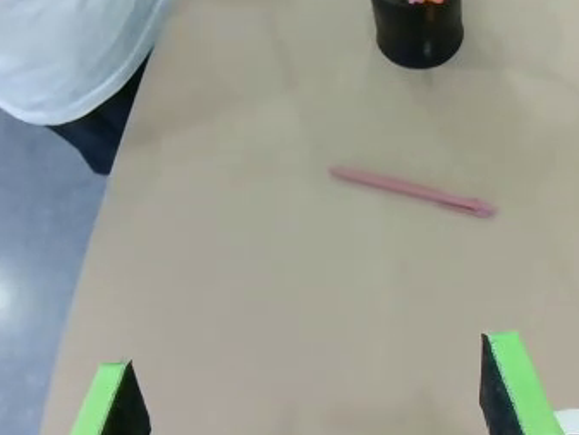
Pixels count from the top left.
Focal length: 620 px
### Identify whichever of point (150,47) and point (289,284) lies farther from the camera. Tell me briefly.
point (150,47)

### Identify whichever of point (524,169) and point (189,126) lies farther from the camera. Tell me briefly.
point (189,126)

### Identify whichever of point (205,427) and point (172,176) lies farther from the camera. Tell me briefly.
point (172,176)

